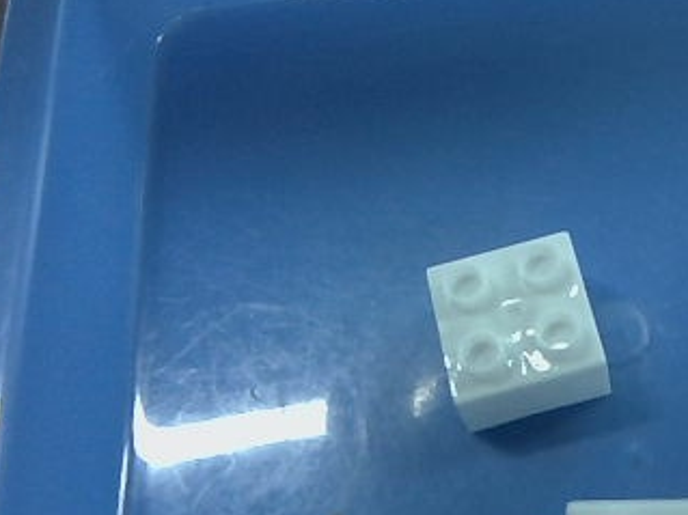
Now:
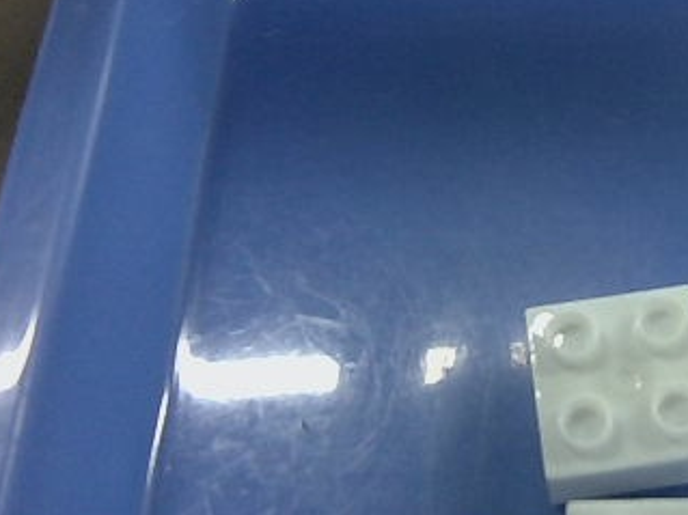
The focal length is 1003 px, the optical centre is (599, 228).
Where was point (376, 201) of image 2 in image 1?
[298, 200]
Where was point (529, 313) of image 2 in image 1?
[430, 271]
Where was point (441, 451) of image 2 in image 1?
[371, 401]
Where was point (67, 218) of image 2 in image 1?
[27, 239]
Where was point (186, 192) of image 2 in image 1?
[131, 212]
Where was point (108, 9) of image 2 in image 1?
[45, 61]
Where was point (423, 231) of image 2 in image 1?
[341, 220]
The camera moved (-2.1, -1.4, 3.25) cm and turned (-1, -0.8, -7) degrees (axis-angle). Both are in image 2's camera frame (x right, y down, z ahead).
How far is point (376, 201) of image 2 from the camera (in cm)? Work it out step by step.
Same point in image 1: (298, 200)
Lens distortion: small
Without the rotation = (298, 200) rotated by (1, 0.8, 7) degrees = (320, 147)
Disparity in x = 320 − 376 = -56 px
Pixels from centre = 320 − 599 = -279 px
Depth = (focal length × move right − pixels from centre × move ahead) ÷ disparity = (1003 × (-2.1) − (-279) × 3.25) ÷ (-56) = (-2106.3 − (-906.75)) ÷ (-56) = -1199.55 ÷ (-56) = 21.4 cm
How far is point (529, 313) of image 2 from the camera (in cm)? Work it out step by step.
Same point in image 1: (430, 271)
Lens distortion: small
Without the rotation = (430, 271) rotated by (1, 0.8, 7) degrees = (442, 233)
Disparity in x = 442 − 529 = -87 px
Pixels from centre = 442 − 599 = -157 px
Depth = (focal length × move right − pixels from centre × move ahead) ÷ disparity = (1003 × (-2.1) − (-157) × 3.25) ÷ (-87) = (-2106.3 − (-510.25)) ÷ (-87) = -1596.05 ÷ (-87) = 18.3 cm
